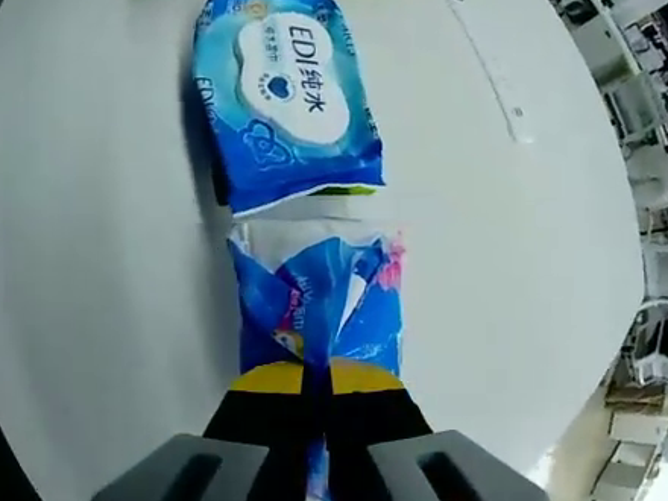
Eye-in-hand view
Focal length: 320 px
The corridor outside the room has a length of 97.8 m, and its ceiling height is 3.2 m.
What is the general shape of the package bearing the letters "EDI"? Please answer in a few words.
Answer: Roughly rectangular
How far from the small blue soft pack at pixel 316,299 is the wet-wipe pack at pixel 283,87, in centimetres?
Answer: 13.3
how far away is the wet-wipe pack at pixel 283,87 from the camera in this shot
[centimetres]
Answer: 17.5
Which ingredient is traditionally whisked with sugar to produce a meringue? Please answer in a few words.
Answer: Egg whites
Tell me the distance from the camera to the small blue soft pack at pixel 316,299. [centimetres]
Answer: 11.5
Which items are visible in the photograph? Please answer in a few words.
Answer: Two soft packs, a white table, gripper fingers
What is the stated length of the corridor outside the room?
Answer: The stated length of the corridor is 97.8 m.
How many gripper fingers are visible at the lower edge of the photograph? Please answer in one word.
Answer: Two
